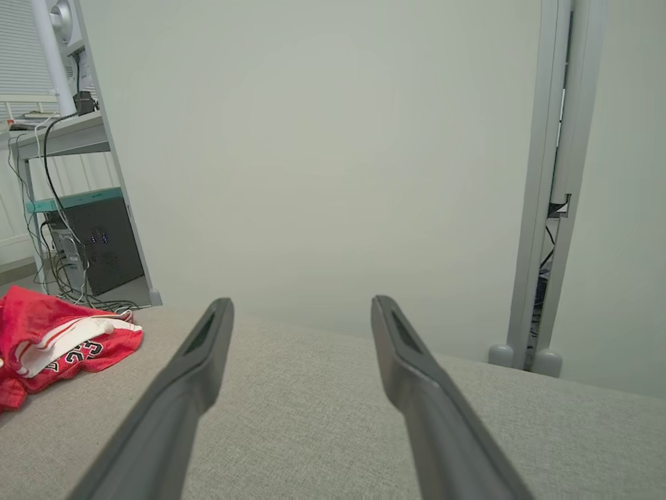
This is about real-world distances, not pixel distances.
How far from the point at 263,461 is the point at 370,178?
480 millimetres

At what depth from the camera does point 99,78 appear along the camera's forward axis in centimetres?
81.9

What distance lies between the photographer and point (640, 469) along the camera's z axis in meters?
0.241

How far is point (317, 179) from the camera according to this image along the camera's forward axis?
0.660 m

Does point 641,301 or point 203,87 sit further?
point 203,87

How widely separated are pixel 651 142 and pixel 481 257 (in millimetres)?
251

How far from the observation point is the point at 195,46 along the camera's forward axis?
0.677 metres

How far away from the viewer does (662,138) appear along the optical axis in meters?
0.451

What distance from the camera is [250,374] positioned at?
0.354m

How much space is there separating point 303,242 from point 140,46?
1.939ft

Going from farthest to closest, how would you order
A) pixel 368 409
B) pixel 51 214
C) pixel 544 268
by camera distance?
pixel 51 214
pixel 544 268
pixel 368 409

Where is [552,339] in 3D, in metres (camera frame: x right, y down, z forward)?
(0.351, 0.145, 0.582)

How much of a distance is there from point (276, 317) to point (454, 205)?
0.462 m

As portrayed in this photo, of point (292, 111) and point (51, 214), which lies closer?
point (292, 111)

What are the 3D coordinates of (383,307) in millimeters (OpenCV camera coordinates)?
(14, 16, 98)

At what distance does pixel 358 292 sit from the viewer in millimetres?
694

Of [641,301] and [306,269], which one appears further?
[306,269]

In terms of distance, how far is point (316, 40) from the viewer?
58.1cm

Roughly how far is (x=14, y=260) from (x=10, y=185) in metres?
0.440

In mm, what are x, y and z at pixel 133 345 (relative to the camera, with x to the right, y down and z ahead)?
(-256, 123, 415)

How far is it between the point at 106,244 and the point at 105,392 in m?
1.444

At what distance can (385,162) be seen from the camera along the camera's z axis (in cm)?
60.0

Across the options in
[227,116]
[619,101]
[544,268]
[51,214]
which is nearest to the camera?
[619,101]
